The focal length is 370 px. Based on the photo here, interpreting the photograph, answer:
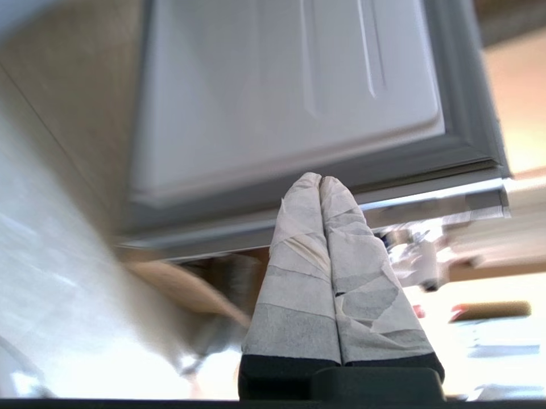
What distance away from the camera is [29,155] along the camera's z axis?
0.767 metres

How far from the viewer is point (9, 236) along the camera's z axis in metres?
0.756

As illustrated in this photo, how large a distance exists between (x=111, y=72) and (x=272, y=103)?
0.527m

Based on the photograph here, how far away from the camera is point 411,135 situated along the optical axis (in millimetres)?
472

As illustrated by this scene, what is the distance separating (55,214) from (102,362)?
33.7cm

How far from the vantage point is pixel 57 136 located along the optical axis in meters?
0.797

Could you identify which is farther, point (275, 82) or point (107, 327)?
point (107, 327)

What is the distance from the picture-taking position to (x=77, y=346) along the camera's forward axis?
0.805 m

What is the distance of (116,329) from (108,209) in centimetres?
27.6

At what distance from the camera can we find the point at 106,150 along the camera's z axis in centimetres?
85.8

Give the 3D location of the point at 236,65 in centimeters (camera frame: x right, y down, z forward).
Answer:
(-5.7, -21.3, 57.7)

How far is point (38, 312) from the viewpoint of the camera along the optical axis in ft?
2.627

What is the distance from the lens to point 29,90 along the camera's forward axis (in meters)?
0.737

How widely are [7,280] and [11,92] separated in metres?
0.385

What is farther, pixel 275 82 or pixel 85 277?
pixel 85 277

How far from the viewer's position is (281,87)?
53.8 cm

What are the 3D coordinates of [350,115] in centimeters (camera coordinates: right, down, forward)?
(10.7, -12.7, 52.8)

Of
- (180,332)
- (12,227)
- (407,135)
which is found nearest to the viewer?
(407,135)

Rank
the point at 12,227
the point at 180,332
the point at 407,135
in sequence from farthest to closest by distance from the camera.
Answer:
the point at 180,332, the point at 12,227, the point at 407,135

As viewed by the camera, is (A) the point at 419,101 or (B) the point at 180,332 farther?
(B) the point at 180,332

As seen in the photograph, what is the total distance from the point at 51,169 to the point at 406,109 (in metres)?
0.702

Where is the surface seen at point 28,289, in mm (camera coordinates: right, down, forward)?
(-513, 180, 798)

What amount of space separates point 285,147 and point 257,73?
119 mm
